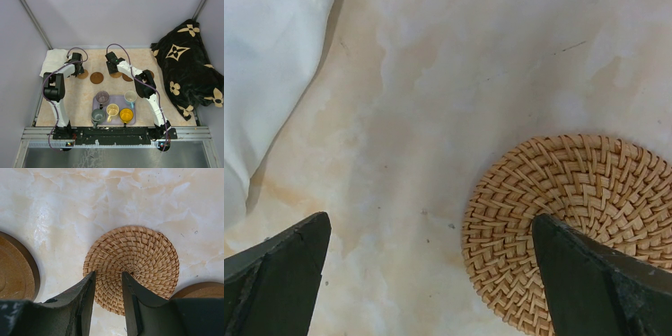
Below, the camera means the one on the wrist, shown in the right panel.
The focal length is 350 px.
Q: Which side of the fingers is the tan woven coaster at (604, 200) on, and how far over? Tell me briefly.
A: 71 millimetres right, roughly.
